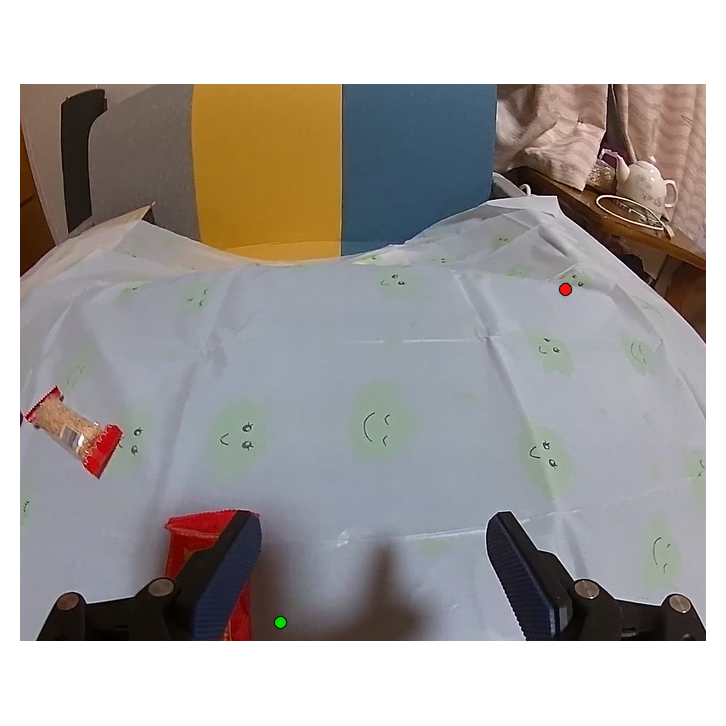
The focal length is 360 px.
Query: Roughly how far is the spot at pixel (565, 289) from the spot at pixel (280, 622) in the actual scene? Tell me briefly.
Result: Approximately 0.457 m.
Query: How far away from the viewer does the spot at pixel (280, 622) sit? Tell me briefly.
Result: 0.148 m from the camera.
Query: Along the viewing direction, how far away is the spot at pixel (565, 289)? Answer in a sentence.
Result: The depth is 0.398 m.
